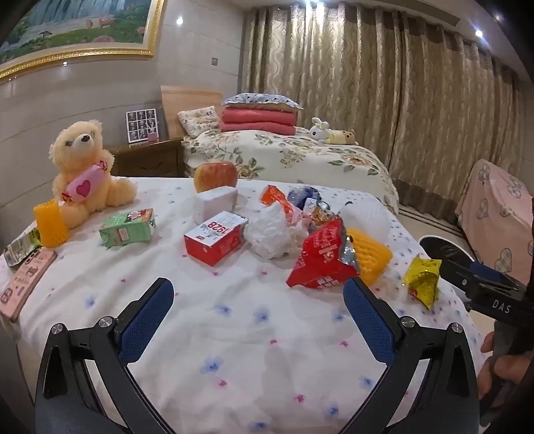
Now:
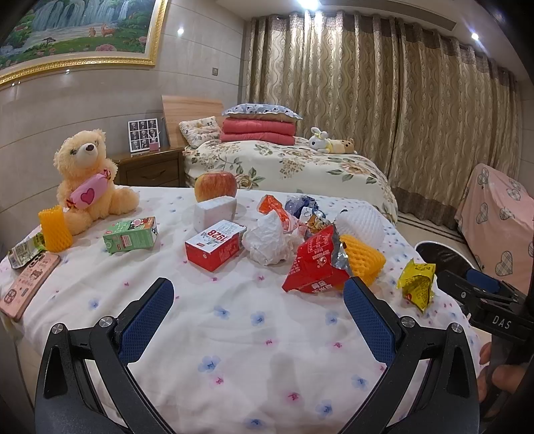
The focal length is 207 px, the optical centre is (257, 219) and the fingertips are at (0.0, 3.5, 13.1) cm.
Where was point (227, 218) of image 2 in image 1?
[227, 209]
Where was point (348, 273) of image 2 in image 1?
[355, 269]
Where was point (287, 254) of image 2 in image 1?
[291, 248]
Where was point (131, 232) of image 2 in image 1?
[128, 225]
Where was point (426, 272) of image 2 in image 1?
[432, 268]
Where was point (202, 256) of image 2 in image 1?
[202, 250]
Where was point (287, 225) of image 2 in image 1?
[291, 217]
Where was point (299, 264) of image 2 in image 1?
[305, 259]
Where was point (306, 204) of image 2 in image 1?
[309, 195]
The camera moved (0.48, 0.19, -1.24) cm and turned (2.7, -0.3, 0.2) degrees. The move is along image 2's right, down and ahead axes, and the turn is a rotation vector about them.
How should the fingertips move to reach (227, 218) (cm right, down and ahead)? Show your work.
In image 1: (227, 209)
Lens distortion: small
With the camera's turn undone = (227, 209) rotated by (-2.7, 0.3, -0.2) degrees = (228, 219)
Shift in x = 228 − 227 = 1 px, too small to triangulate
Depth ≈ 36.5 cm
Right of the camera = (x − centre x) × depth / focal length = (227 − 257) × 36.5 / 207 = -5.3 cm
Down from the camera = (y − centre y) × depth / focal length = (218 − 219) × 36.5 / 207 = -0.2 cm
From the fingertips = (right, down, depth) − fingertips = (-5.3, -0.2, 36.5) − (0.0, 3.5, 13.1) = (-5.3, -3.7, 23.4) cm
Would the fingertips close on that exact spot? no
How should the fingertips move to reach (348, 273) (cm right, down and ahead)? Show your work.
In image 1: (355, 269)
Lens distortion: too large to triangulate
Depth ≈ 19.4 cm
Right of the camera ≈ 9.4 cm
Down from the camera ≈ 5.6 cm
From the fingertips = (right, down, depth) − fingertips = (9.4, 5.6, 19.4) − (0.0, 3.5, 13.1) = (9.4, 2.1, 6.3) cm
Would the fingertips close on that exact spot? no
